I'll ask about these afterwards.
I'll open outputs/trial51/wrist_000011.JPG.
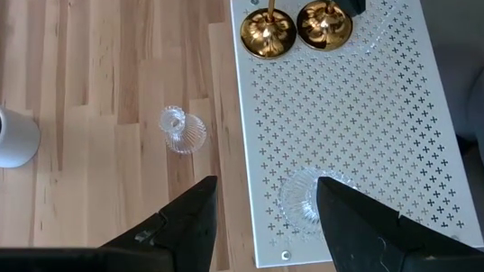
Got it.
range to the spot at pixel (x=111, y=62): 21 inches.
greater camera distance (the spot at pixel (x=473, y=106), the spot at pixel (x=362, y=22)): The spot at pixel (x=473, y=106).
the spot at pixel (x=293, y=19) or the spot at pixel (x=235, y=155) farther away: The spot at pixel (x=235, y=155).
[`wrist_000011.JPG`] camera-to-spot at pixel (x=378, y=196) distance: 12 inches.
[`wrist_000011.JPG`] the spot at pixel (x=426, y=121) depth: 13 inches.
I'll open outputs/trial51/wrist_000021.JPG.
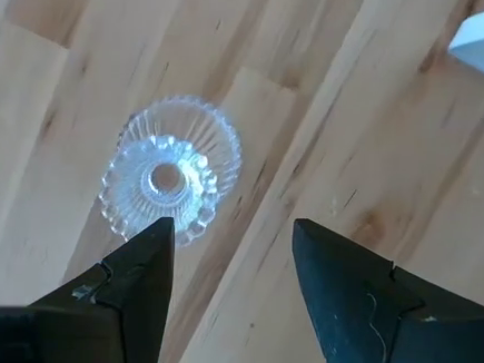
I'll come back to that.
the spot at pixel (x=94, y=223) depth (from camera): 8 inches.
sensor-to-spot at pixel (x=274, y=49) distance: 8 inches.
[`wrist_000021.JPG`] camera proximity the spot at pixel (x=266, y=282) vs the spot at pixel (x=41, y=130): The spot at pixel (x=41, y=130).
